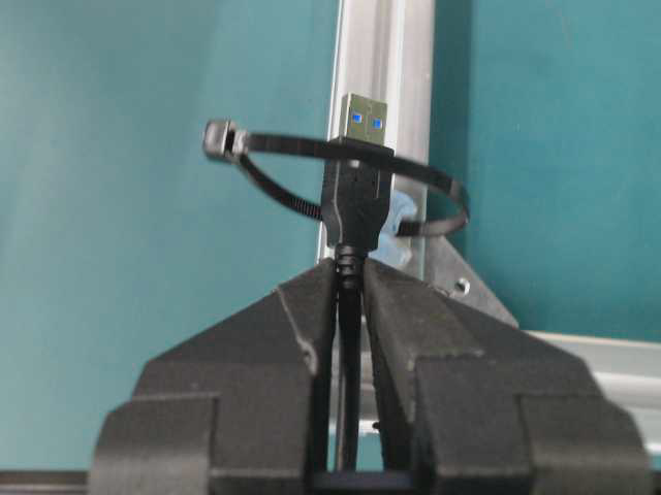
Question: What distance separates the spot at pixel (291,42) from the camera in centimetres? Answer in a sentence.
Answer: From where the picture was taken, the spot at pixel (291,42) is about 24.0 cm away.

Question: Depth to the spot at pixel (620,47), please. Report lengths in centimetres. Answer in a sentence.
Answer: The estimated depth of the spot at pixel (620,47) from the camera is 25.1 cm.

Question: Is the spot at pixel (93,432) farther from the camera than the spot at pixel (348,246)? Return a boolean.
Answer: true

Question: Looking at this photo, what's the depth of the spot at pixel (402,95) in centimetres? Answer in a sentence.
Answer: Measured from the camera, the spot at pixel (402,95) is 21.1 cm away.

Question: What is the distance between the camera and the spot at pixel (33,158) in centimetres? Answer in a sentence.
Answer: The spot at pixel (33,158) lies at roughly 21.8 cm from the camera.

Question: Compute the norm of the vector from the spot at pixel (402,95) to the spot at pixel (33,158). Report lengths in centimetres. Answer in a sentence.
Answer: As the crow flies, the spot at pixel (402,95) to the spot at pixel (33,158) is 12.1 cm.

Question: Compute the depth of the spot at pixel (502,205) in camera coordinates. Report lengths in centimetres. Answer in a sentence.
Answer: The distance between the lens and the spot at pixel (502,205) is 22.8 cm.

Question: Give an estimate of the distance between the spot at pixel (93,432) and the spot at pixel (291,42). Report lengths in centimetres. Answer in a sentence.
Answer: The spot at pixel (93,432) and the spot at pixel (291,42) sit about 14.6 cm from each other.

